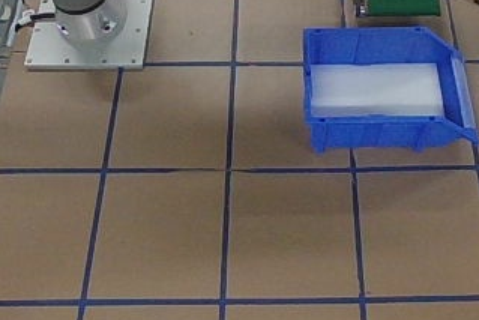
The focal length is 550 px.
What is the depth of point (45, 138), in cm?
109.5
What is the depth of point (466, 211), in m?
1.017
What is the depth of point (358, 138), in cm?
107.1
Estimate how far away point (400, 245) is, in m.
0.989
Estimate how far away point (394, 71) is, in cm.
111.8
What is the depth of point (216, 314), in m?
0.933
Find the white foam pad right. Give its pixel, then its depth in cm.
(385, 87), 111.1 cm
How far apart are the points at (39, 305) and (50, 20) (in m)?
0.594
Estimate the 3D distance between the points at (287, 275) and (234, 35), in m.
0.523
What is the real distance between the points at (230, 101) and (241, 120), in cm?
5.0
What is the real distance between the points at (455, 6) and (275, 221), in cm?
63.3
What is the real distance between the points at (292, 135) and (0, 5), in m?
1.740
